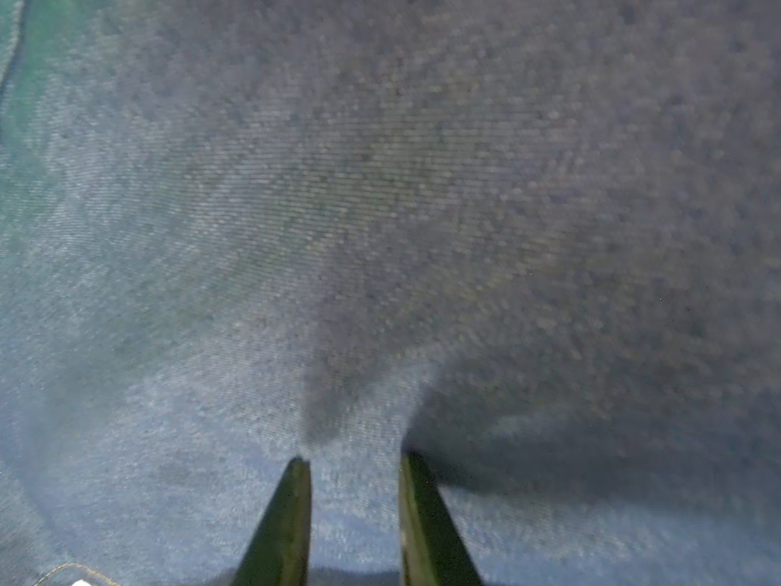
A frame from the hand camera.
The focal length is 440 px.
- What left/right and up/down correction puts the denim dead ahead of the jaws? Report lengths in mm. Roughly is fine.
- 24 mm right and 67 mm up, roughly.
